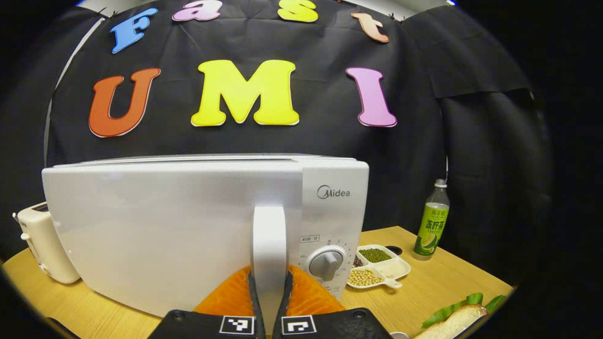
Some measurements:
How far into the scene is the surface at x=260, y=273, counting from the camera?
Roughly 101mm.

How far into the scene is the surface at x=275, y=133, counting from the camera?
Roughly 567mm.

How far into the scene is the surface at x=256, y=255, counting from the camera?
Roughly 102mm.

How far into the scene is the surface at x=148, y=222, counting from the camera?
Roughly 108mm.

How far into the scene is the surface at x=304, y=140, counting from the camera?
Roughly 584mm.

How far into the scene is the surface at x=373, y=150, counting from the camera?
Roughly 628mm.

